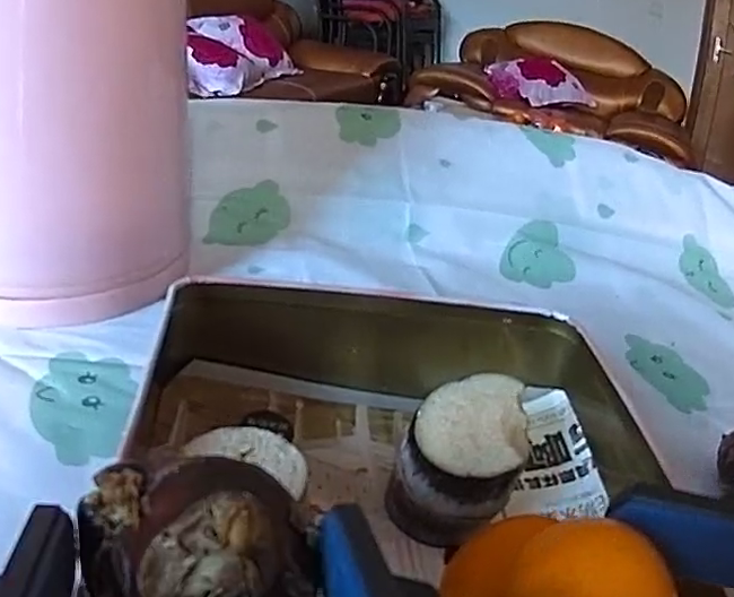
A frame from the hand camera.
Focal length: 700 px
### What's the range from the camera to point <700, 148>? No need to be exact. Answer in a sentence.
The distance between the lens and point <700, 148> is 395 centimetres.

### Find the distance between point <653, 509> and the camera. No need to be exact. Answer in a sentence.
From the viewpoint of this photo, point <653, 509> is 12 centimetres away.

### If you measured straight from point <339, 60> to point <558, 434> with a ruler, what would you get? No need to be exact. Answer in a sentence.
Between point <339, 60> and point <558, 434>, the distance is 344 centimetres.

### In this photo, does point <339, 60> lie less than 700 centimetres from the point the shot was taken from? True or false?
true

